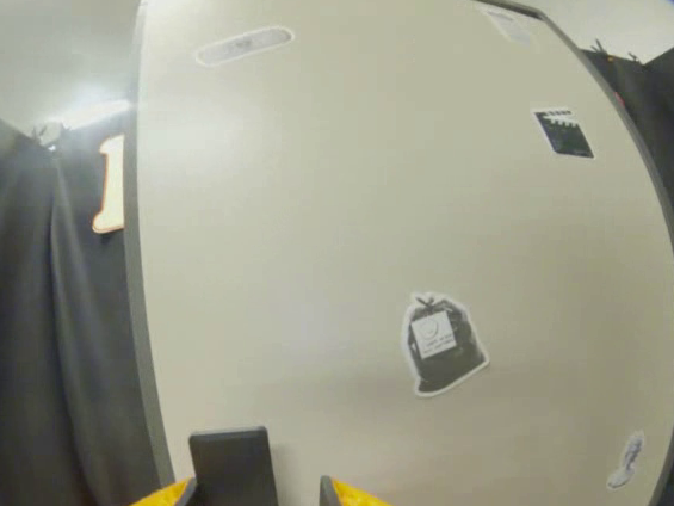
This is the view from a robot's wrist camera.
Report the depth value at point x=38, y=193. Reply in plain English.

It's roughly 71.6 centimeters from the lens.

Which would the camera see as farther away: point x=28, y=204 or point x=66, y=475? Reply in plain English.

Point x=28, y=204 is further.

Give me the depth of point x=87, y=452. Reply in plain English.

I'd say 55.9 centimeters.

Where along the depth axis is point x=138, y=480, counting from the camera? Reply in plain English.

It's roughly 56.2 centimeters from the lens.

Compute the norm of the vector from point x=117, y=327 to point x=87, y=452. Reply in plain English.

About 31.0 centimeters apart.

